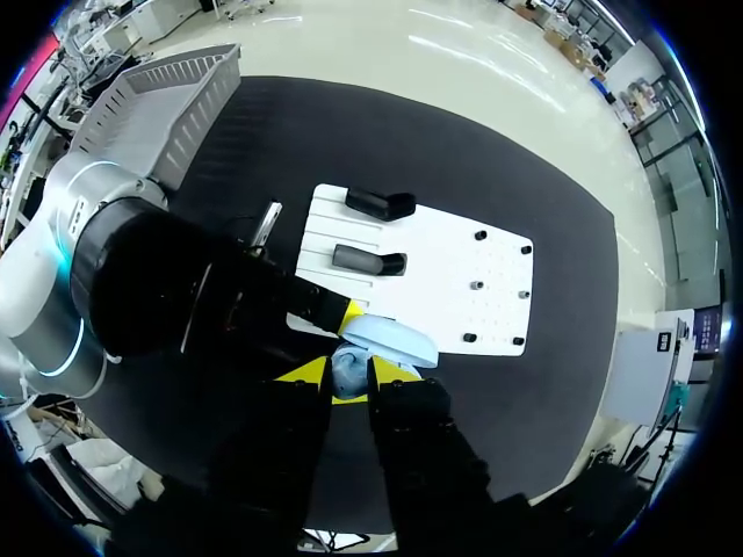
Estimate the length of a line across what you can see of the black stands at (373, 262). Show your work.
Physical span ≈ 6.7 cm
Opposite edges: (332, 256), (405, 267)
Span in pixels = √((405 - 332)² + (267 - 256)²) = 74 px
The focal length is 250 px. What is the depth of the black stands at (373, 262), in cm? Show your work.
Depth = focal length × physical span / span in pixels = 250 × 6.7 / 74 = 22.6 cm
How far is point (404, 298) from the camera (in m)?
0.250
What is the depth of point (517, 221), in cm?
28.8
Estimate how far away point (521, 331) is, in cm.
26.1
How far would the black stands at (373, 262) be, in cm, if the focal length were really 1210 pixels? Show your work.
Depth = focal length × physical span / span in pixels = 1210 × 6.7 / 74 = 109.6 cm
